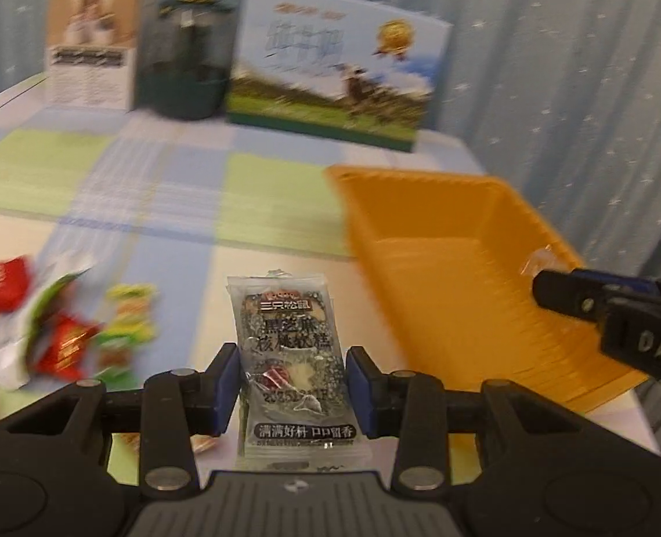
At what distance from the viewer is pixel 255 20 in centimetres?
48.5

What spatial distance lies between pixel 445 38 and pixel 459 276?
13.45 inches

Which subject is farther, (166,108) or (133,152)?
(166,108)

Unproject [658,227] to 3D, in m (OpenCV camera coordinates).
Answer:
(0.888, -0.098, 0.915)

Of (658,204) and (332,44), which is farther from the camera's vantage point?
(658,204)

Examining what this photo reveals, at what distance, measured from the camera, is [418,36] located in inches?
20.41

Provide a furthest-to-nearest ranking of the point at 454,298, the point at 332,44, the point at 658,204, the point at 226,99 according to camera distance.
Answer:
1. the point at 658,204
2. the point at 226,99
3. the point at 332,44
4. the point at 454,298

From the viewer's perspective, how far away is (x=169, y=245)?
35.1cm

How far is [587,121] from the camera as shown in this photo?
87.8 centimetres

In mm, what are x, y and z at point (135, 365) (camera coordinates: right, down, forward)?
(-125, 64, 256)

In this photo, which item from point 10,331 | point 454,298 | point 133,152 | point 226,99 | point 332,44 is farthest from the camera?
point 226,99

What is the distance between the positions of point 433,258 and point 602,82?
0.788 metres

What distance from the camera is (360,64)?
1.764 feet

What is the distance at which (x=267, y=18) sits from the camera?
0.486 meters

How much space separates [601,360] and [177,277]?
36.4 cm

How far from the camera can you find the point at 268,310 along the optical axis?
0.519 ft

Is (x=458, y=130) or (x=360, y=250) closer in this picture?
(x=360, y=250)

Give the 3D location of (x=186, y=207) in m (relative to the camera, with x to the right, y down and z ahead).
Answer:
(-0.137, -0.058, 0.397)

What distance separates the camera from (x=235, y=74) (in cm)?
52.7

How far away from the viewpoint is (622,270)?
1.019m

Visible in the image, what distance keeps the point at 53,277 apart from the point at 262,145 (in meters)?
0.341

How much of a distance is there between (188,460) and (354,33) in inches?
22.16

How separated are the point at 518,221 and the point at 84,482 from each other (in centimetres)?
44.2
